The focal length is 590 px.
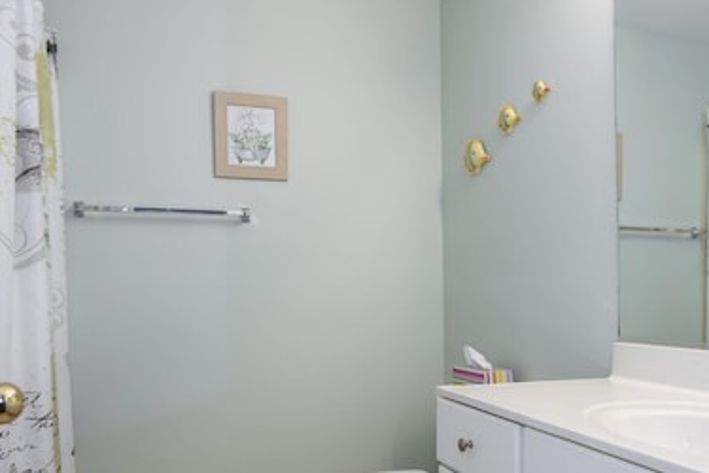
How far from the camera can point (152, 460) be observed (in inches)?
85.2

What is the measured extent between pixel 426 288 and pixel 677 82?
1.35 meters

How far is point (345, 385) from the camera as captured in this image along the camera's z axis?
239cm

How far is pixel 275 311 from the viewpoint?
92.2 inches

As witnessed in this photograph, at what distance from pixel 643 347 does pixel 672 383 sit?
13cm

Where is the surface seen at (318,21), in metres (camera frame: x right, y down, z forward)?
(-0.14, -0.87, 2.50)

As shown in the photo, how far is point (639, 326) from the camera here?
148 centimetres

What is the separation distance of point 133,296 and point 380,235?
99 centimetres

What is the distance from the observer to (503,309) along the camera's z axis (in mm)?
2061

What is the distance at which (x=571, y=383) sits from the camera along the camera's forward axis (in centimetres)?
142

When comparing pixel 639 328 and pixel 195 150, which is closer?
pixel 639 328

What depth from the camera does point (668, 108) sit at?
1440mm

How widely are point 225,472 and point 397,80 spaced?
5.76ft

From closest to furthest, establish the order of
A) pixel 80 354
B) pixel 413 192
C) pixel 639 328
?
pixel 639 328, pixel 80 354, pixel 413 192

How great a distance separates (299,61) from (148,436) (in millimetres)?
1567

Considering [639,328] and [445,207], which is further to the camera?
[445,207]

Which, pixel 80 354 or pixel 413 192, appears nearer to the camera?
pixel 80 354

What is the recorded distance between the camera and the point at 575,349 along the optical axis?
1.68m

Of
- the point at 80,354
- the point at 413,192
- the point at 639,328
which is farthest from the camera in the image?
the point at 413,192

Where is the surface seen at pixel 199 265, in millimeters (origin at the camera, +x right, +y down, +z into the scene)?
(-586, 119, 2281)

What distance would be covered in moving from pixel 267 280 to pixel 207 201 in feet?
1.25

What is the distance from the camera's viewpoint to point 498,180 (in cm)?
213

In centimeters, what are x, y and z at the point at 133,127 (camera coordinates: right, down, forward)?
(-81, -39, 226)
